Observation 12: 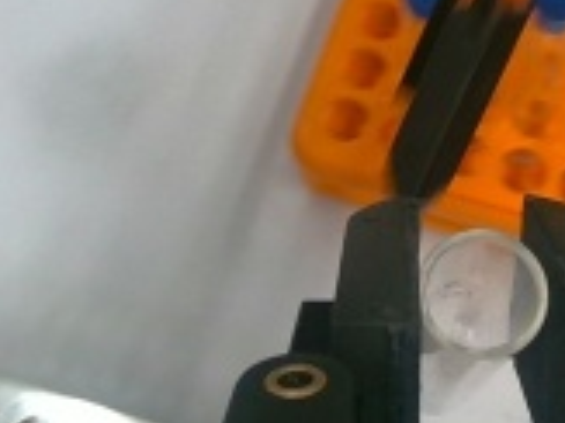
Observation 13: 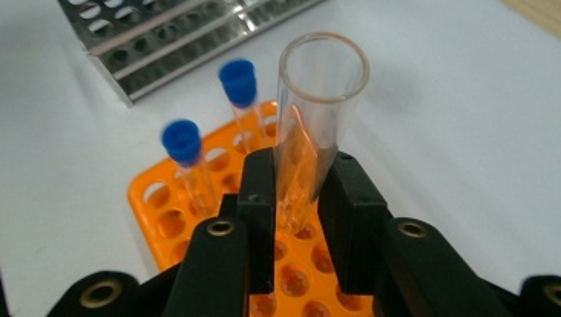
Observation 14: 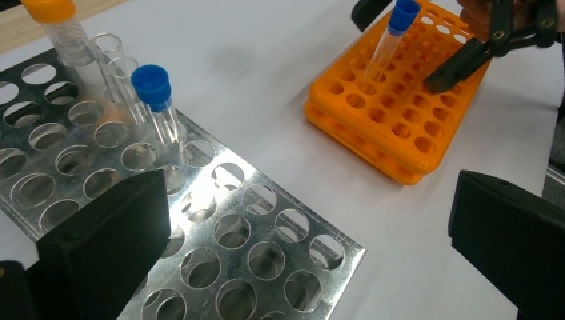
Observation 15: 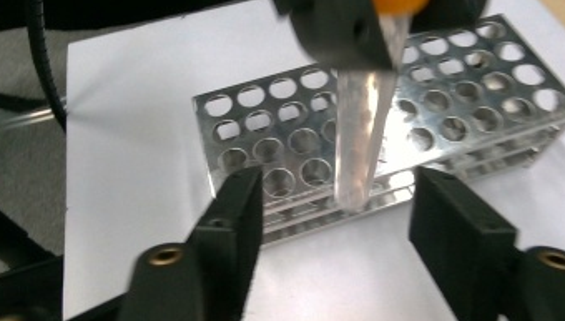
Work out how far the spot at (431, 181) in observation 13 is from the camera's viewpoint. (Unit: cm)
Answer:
25.8
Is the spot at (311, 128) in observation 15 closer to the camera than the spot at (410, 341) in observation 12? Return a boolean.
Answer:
false
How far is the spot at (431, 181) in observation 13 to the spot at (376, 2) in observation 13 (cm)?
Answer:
20.0
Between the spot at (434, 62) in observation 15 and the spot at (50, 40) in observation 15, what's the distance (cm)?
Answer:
161.4
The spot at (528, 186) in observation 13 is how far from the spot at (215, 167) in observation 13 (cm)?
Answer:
22.8
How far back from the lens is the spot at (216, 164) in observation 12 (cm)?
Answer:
32.8
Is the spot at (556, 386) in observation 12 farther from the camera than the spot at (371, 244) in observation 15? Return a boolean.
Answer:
false
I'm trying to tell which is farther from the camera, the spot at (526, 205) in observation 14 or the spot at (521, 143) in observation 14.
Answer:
spot at (521, 143) in observation 14
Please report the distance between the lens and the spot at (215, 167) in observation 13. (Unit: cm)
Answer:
21.9
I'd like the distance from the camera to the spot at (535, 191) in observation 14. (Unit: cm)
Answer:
29.3
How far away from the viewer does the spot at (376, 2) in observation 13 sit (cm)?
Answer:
34.5
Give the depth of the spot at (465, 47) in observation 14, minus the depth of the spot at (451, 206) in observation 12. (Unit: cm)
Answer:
-7.0
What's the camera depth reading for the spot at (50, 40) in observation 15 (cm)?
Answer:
145.1
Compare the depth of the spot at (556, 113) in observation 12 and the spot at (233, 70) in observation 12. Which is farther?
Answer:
spot at (233, 70) in observation 12
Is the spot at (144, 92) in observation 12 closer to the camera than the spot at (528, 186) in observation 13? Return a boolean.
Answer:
false
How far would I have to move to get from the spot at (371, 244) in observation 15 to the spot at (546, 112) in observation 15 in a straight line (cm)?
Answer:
14.7
